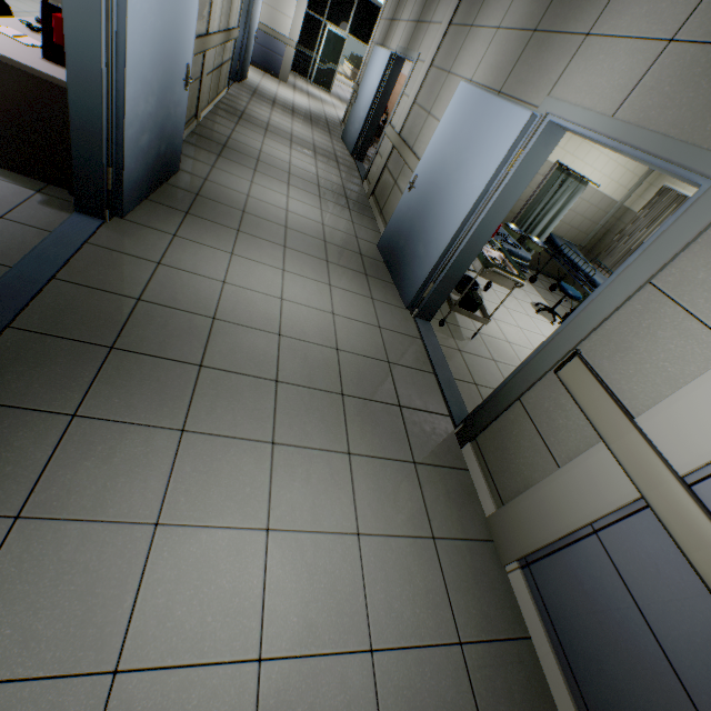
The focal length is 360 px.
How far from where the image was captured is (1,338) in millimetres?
1889

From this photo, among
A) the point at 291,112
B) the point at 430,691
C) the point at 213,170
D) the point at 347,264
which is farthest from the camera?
the point at 291,112

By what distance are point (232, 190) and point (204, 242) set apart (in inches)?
56.6

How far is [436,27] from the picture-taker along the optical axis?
5.45 m

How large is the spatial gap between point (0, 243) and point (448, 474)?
3385 mm

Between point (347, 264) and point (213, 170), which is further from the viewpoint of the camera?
point (213, 170)

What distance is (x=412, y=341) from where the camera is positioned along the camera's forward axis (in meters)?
3.64

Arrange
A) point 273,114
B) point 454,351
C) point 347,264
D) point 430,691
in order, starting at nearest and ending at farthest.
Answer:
point 430,691
point 454,351
point 347,264
point 273,114

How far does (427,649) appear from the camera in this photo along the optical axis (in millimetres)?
1695

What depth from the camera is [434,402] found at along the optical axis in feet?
10.1

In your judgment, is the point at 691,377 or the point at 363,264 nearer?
the point at 691,377

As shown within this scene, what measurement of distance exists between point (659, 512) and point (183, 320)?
9.42 feet

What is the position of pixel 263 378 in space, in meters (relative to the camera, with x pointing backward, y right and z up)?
(-2.46, -0.63, -0.16)

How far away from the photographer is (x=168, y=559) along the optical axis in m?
1.52

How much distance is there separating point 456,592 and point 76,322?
2701 mm

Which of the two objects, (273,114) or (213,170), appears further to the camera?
(273,114)

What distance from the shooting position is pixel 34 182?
2.90m

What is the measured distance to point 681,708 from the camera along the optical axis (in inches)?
54.2

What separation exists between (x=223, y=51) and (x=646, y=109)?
280 inches

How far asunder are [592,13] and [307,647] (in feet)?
14.3

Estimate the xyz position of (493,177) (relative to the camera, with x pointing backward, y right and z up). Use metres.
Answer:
(-3.12, 1.21, 1.56)

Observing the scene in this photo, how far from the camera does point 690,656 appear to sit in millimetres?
1387

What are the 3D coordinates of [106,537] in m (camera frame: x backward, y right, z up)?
(-1.49, -1.04, -0.76)
